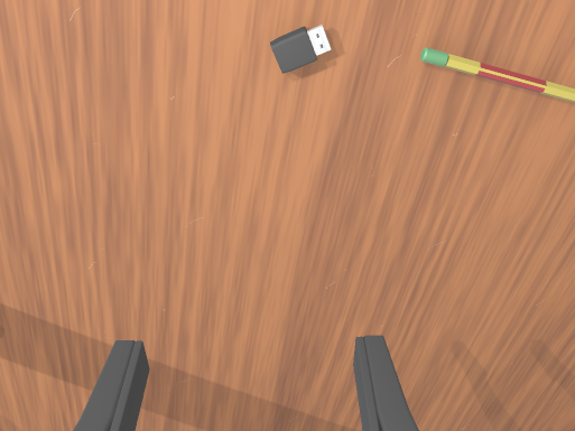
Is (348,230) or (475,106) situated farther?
(348,230)

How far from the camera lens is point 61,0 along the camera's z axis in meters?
0.284

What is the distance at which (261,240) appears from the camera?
1.258ft

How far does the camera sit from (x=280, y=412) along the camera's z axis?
50.6 centimetres

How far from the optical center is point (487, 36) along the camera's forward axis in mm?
306

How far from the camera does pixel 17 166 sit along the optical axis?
1.112ft

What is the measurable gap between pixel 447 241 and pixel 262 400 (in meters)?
0.231

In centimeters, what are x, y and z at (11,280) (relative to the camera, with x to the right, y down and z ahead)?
(-20.2, 4.8, 39.3)

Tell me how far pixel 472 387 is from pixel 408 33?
0.347 meters

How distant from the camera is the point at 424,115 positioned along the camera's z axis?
33.3 centimetres

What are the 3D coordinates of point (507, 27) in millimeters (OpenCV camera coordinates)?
(125, -107, 304)

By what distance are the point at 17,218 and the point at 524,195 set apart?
0.348 metres

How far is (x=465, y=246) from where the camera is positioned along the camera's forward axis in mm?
397

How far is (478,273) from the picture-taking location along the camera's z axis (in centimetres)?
41.4

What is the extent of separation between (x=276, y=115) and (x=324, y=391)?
279 mm

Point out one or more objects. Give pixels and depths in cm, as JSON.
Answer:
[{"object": "plug", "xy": [299, 47], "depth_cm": 29.4}, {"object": "pencil", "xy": [524, 82], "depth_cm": 31.6}]
